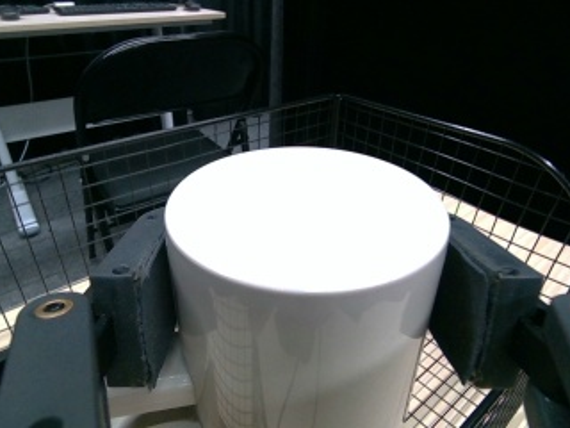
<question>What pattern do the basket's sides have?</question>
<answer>They have a grid pattern of crossing lines.</answer>
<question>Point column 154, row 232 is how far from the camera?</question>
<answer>83 millimeters.</answer>
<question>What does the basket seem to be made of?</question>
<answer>It seems to be made of black metal wire.</answer>
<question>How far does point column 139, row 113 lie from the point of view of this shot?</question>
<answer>841 millimeters.</answer>
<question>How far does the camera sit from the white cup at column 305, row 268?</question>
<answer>58 millimeters.</answer>
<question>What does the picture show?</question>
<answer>A gripper with dark jaws holds a smooth white cylindrical object over a black wire basket, with a folding chair and a desk in the background.</answer>
